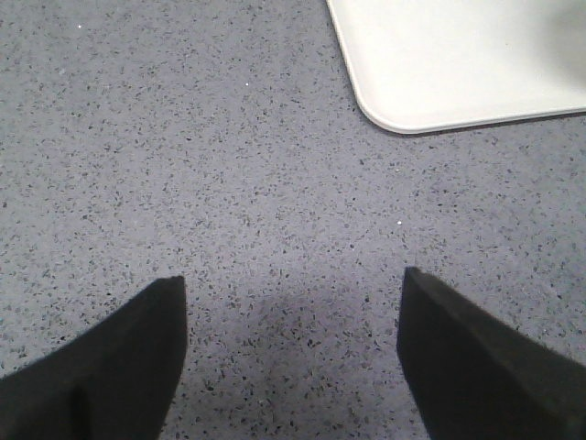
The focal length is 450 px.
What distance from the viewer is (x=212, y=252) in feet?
0.857

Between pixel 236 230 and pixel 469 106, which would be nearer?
pixel 236 230

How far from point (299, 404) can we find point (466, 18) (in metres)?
0.308

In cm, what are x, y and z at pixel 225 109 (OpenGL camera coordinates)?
(-4.6, 6.1, -30.7)

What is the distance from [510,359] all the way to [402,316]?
4.0 centimetres

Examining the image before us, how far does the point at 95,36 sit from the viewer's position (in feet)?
1.077

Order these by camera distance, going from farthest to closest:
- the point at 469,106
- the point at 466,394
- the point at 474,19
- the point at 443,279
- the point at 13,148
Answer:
the point at 474,19 > the point at 469,106 > the point at 13,148 > the point at 443,279 > the point at 466,394

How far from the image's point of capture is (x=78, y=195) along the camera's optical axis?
272 millimetres

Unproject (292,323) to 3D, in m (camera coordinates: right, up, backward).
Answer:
(-0.001, -0.067, -0.246)

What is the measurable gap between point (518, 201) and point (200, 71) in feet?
0.760

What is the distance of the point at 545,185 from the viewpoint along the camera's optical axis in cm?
29.4

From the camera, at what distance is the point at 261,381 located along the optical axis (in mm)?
232

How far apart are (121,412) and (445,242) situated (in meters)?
0.228

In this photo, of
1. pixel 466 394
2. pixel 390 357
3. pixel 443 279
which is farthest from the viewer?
pixel 443 279

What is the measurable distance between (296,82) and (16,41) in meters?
0.201

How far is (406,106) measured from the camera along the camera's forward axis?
0.316 metres

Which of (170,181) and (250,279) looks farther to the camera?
(170,181)

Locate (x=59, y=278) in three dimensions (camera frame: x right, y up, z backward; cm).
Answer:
(-12.9, -4.3, -25.0)

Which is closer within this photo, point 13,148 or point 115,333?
point 115,333

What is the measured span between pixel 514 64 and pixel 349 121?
0.453 ft

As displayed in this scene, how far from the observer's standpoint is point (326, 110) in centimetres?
31.1

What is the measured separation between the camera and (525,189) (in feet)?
0.958

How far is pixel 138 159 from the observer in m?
0.286
